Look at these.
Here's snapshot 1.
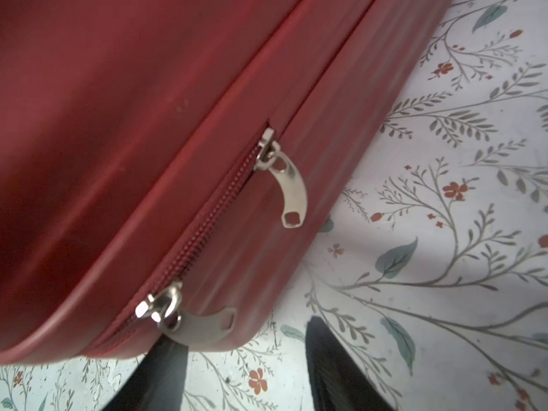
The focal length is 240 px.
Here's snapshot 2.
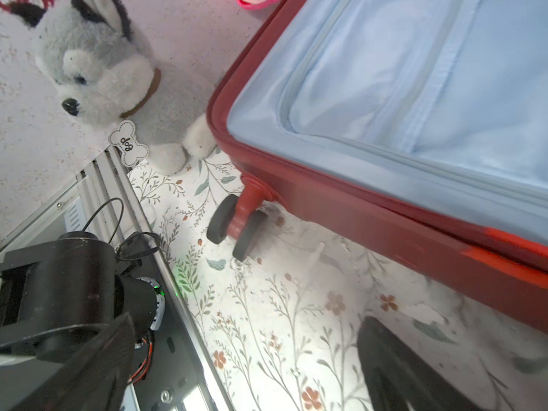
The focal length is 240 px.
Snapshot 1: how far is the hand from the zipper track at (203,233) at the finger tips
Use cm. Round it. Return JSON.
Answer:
{"result_cm": 4}
